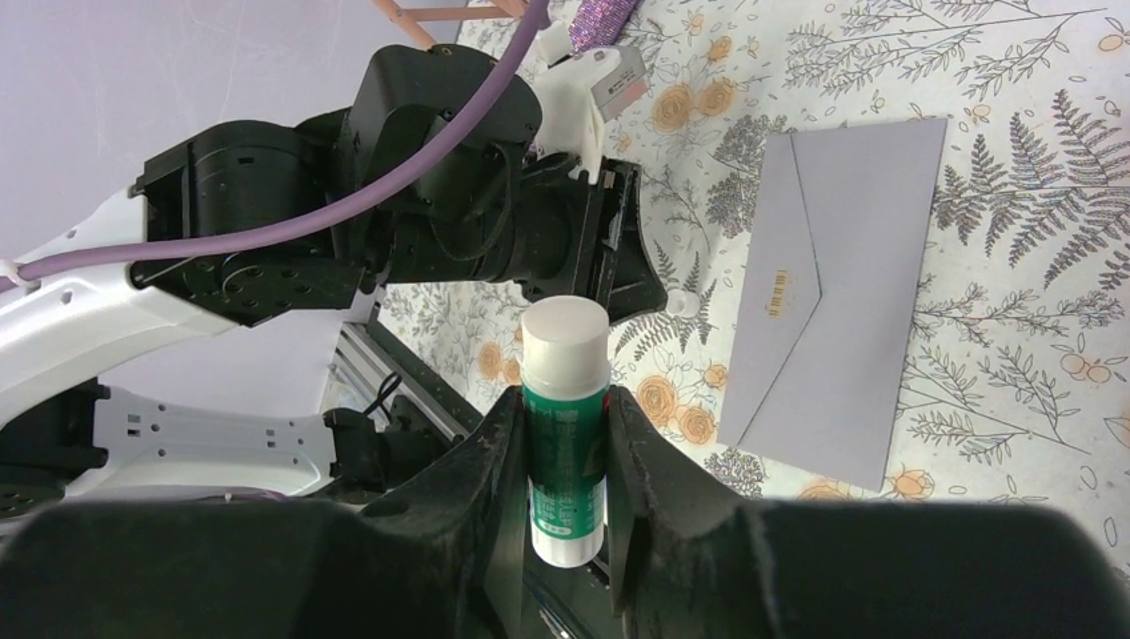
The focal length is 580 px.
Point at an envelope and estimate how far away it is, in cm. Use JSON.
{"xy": [837, 240], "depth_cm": 36.5}
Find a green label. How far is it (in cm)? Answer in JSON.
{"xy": [566, 422], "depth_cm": 12.2}
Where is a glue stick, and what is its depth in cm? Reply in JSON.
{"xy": [566, 369], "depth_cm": 11.5}
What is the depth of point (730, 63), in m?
0.435
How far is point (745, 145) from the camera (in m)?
0.419
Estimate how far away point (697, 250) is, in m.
0.440
